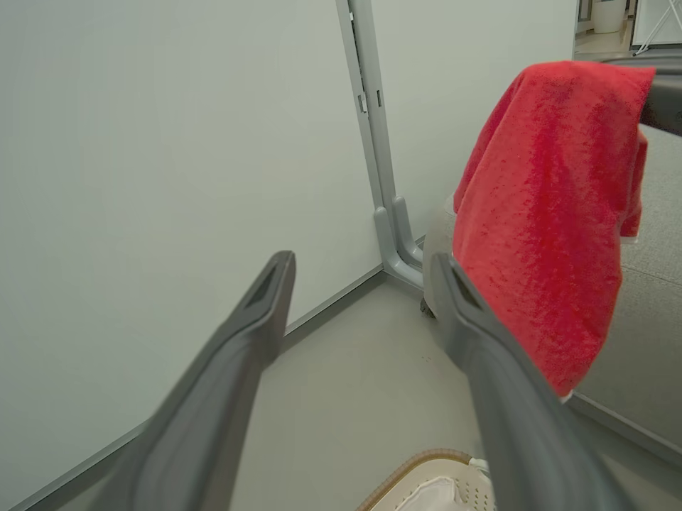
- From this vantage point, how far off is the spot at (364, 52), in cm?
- roughly 69.0 cm
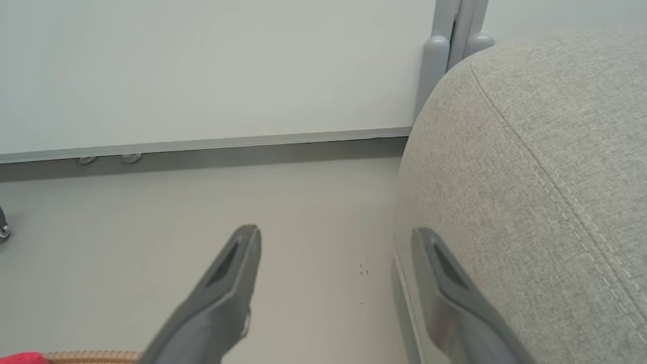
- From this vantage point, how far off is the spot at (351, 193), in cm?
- roughly 66.4 cm
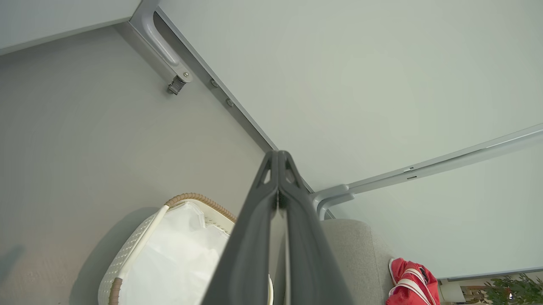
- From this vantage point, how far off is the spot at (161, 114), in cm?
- roughly 57.2 cm
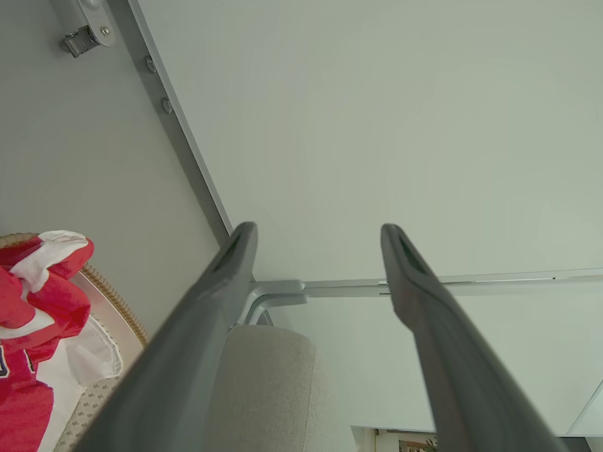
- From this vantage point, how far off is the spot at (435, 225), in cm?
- roughly 74.9 cm
